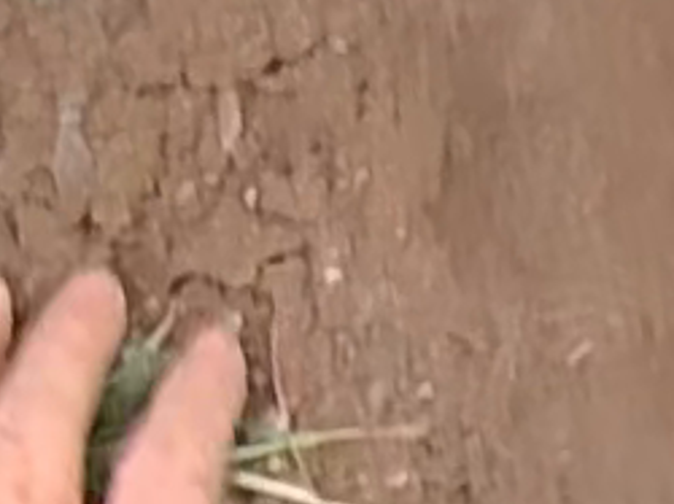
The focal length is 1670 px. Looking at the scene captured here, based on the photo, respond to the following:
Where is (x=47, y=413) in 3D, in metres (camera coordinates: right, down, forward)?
(-0.061, 0.034, 0.348)

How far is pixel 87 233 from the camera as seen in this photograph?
39.8cm

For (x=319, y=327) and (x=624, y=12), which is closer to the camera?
(x=319, y=327)

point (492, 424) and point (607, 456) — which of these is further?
point (607, 456)

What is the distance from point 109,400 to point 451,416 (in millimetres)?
84

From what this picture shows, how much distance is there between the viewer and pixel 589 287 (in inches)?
18.91

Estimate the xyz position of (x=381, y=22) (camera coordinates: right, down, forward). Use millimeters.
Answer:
(11, -58, 424)

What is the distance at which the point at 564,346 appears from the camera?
43.5 cm

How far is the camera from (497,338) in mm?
417

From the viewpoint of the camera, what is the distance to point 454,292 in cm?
41.2

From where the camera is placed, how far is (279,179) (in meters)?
0.401

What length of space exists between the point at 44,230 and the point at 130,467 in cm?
7.7

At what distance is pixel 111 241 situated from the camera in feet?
1.310

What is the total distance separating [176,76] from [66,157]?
0.035m

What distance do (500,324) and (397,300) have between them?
0.034 m

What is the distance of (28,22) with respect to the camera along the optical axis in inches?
16.38

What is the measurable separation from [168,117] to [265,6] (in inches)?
1.42

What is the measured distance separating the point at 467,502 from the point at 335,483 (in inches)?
1.94

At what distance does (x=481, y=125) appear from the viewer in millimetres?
453

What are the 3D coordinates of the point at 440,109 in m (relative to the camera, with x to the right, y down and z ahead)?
(0.026, -0.036, 0.423)
